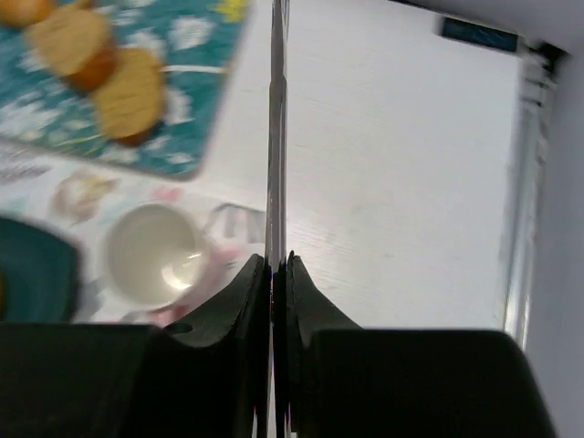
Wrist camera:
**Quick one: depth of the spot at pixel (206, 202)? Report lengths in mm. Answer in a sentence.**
From where the picture was taken, the spot at pixel (206, 202) is about 393 millimeters away.

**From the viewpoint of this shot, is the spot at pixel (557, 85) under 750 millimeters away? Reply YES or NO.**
YES.

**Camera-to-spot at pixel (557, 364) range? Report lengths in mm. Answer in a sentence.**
The estimated depth of the spot at pixel (557, 364) from the camera is 353 millimeters.

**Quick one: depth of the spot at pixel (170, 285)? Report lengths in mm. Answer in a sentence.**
Along the camera's viewing axis, the spot at pixel (170, 285) is 267 millimeters out.

